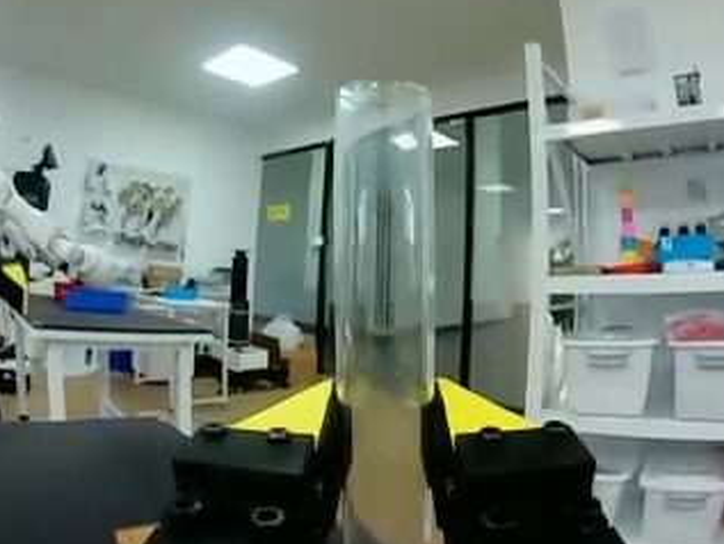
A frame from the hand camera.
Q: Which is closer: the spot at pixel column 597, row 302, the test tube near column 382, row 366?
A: The test tube near column 382, row 366 is in front.
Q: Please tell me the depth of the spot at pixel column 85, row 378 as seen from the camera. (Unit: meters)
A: That's 3.652 m.
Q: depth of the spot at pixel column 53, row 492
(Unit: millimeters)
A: Close to 353 mm.
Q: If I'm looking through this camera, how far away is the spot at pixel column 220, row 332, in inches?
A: Depth: 149.3 in.
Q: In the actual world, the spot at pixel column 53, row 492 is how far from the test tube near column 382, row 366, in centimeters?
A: About 43.6 cm apart.
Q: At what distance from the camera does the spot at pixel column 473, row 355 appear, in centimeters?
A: That's 355.0 cm.
